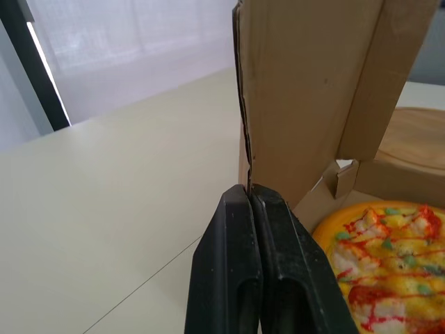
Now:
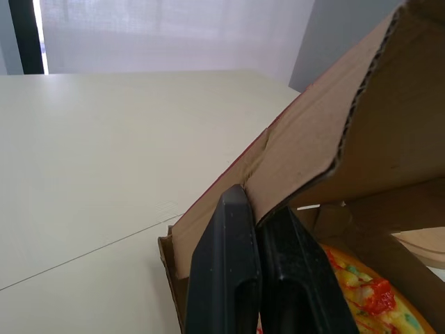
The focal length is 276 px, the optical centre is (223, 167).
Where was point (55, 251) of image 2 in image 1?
[154, 256]
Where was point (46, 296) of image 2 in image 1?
[164, 290]
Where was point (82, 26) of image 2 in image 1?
[87, 70]
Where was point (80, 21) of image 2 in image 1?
[84, 67]
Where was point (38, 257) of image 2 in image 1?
[143, 264]
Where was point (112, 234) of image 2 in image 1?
[193, 231]
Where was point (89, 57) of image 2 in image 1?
[100, 96]
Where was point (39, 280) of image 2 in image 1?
[153, 280]
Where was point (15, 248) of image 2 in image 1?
[123, 263]
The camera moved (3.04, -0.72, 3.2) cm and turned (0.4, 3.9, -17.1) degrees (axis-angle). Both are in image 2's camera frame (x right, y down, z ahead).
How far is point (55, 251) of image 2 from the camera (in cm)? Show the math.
Match in image 1: (154, 256)
Lens distortion: small
With the camera's turn undone = (154, 256) rotated by (-0.4, -3.9, 17.1) degrees = (110, 232)
Shift in x = 110 − 55 = 55 px
Pixels from centre = 110 − 223 = -113 px
Depth = (focal length × move right − pixels from centre × move ahead) ÷ shift = (276 × 3.04 − (-113) × 3.2) ÷ 55 = (839.04 − (-361.6)) ÷ 55 = 1200.64 ÷ 55 = 21.8 cm
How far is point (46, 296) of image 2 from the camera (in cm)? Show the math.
Match in image 1: (164, 290)
Lens distortion: small
With the camera's turn undone = (164, 290) rotated by (-0.4, -3.9, 17.1) degrees = (109, 269)
Shift in x = 109 − 46 = 63 px
Pixels from centre = 109 − 223 = -114 px
Depth = (focal length × move right − pixels from centre × move ahead) ÷ shift = (276 × 3.04 − (-114) × 3.2) ÷ 63 = (839.04 − (-364.8)) ÷ 63 = 1203.84 ÷ 63 = 19.1 cm
